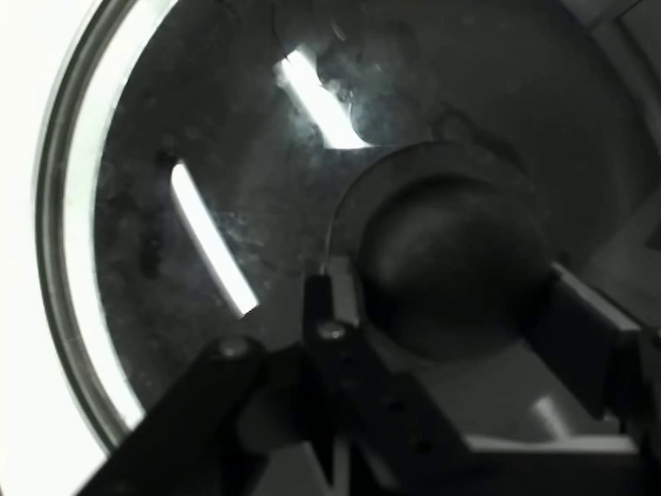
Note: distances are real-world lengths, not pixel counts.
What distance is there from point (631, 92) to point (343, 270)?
12.9 centimetres

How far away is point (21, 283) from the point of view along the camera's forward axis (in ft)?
1.132

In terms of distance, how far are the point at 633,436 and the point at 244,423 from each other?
0.063 meters

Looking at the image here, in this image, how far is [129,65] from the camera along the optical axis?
21.5 centimetres

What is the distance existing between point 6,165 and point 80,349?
0.545ft

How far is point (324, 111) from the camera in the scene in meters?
0.214

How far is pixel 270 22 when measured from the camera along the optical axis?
0.213 m

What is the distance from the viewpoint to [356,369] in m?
0.112

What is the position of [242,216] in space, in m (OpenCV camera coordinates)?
(-0.030, -0.011, 0.218)

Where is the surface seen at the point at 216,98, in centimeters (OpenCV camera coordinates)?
(-3.9, -5.1, 21.7)

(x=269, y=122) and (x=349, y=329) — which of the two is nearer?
(x=349, y=329)

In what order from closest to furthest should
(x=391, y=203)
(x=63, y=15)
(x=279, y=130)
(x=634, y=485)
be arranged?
(x=634, y=485) < (x=391, y=203) < (x=279, y=130) < (x=63, y=15)

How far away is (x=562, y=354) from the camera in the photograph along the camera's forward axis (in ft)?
0.484

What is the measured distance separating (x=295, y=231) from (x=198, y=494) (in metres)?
0.130

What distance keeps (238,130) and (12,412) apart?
239 millimetres

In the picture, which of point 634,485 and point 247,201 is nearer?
point 634,485

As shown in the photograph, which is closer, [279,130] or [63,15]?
[279,130]

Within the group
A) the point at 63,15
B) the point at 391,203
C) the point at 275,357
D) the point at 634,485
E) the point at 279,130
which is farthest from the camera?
the point at 63,15

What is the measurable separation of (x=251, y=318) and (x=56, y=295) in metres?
0.067

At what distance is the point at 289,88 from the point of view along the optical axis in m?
0.215

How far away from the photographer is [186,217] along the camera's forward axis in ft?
0.724

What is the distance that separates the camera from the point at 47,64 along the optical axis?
32.9 cm

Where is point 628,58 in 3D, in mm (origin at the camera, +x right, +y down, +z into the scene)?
(100, -64, 212)
